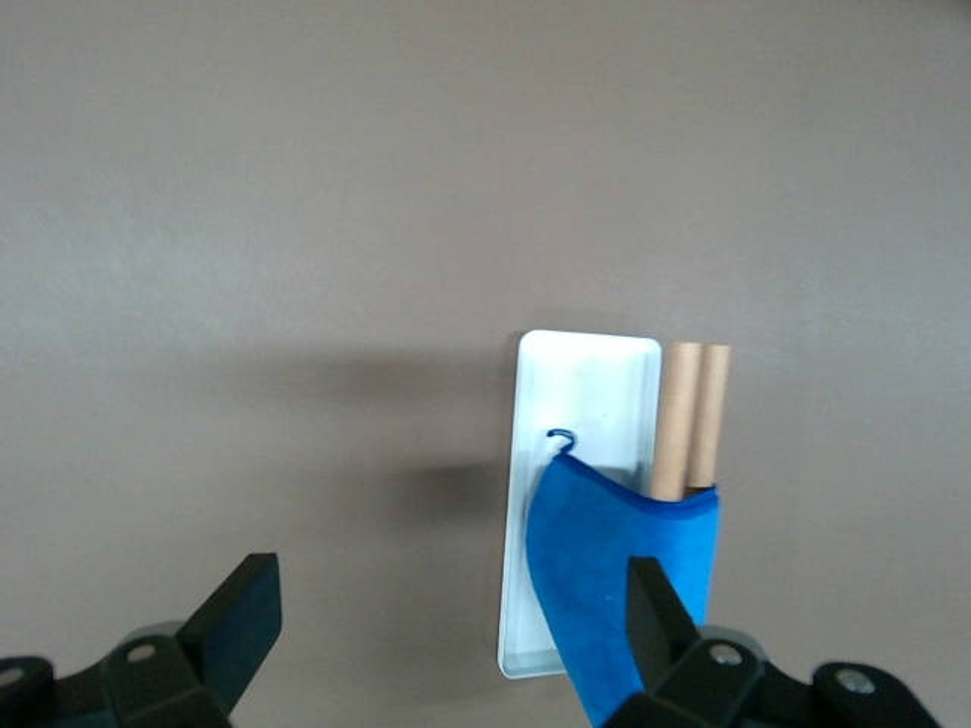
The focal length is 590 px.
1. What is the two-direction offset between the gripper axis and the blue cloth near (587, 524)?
right by 6.5 centimetres, down by 3.8 centimetres
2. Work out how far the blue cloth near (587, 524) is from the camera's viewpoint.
about 32.9 centimetres
